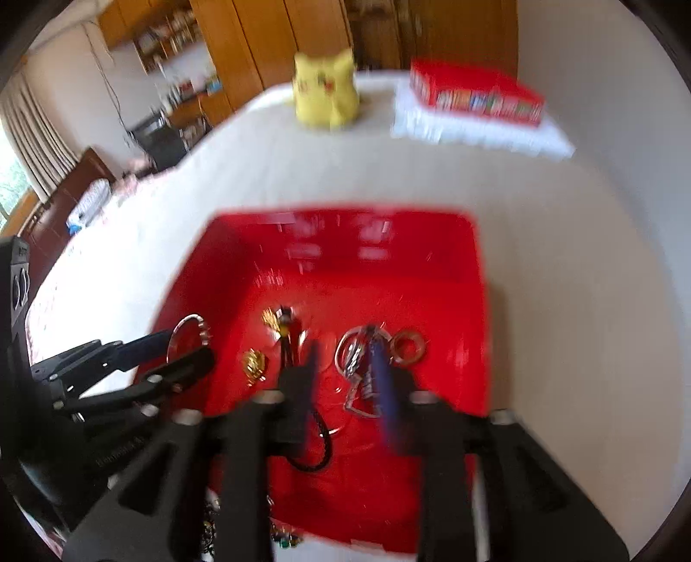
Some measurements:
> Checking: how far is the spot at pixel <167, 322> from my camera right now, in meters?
0.200 meters.
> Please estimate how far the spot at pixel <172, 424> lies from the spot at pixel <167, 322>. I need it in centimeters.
17.8 centimeters.
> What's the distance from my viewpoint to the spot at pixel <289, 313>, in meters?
0.230 meters.
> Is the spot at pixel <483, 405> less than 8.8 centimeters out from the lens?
No.
